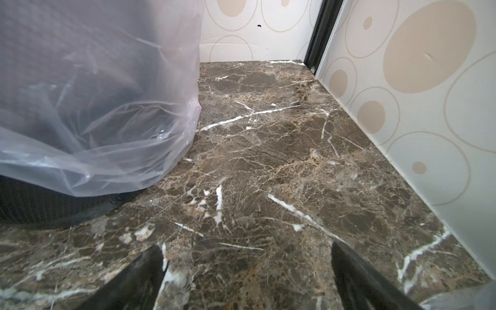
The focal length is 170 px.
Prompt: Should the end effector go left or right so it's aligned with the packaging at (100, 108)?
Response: I'd say left.

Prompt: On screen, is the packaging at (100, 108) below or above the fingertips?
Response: In the image, the packaging at (100, 108) is above the fingertips.

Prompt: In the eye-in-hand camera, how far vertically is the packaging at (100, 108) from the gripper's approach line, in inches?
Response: About 2.6 inches up.

